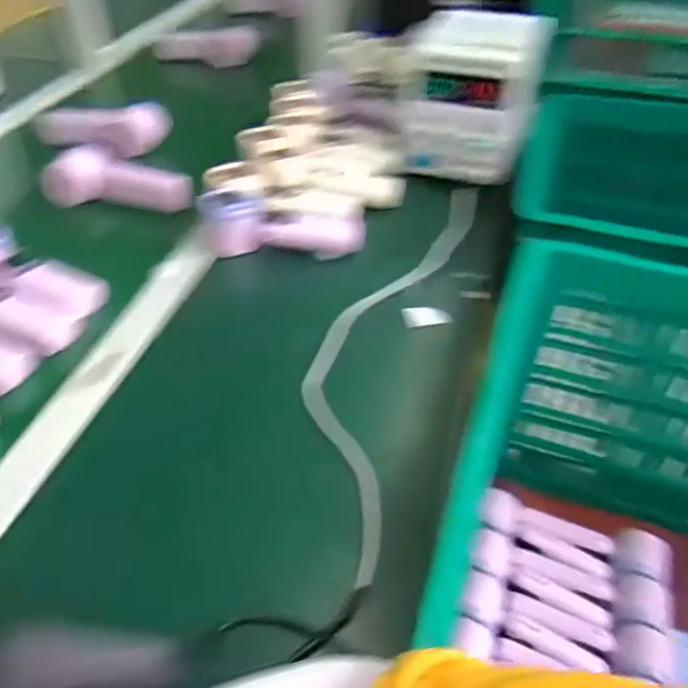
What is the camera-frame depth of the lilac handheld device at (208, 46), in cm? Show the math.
Opposite edges: (153, 52), (262, 41)
True size parallel to the image plane ≈ 21.8 cm
Size in pixels = sqrt((262 - 153)^2 + (52 - 41)^2) = 110 px
Focal length ≈ 600 px
Depth = focal length * true size / size in pixels = 600 * 21.8 / 110 = 118.9 cm
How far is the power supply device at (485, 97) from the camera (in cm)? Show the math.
Opposite edges: (475, 9), (476, 184)
True size parallel to the image plane ≈ 22.3 cm
Size in pixels = sqrt((476 - 475)^2 + (184 - 9)^2) = 175 px
Depth = focal length * true size / size in pixels = 600 * 22.3 / 175 = 76.5 cm
